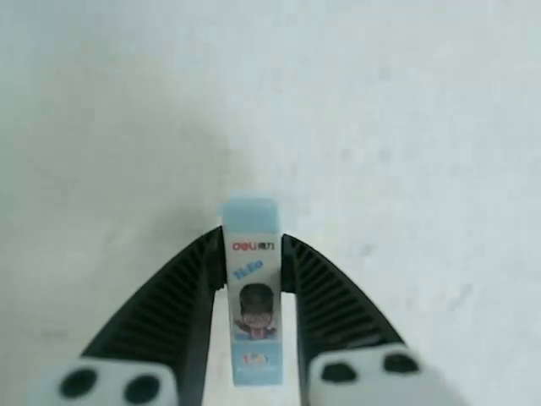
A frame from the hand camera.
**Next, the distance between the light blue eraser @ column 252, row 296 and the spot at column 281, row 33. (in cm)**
It comes to 11.4 cm.

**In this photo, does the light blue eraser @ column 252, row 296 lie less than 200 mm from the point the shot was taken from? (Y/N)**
Y

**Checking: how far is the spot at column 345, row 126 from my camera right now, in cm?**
17.1 cm, roughly.

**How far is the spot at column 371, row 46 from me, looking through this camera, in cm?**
17.1 cm.

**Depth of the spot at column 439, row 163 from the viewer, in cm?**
It's about 17.3 cm away.

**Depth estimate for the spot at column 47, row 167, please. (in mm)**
Roughly 162 mm.

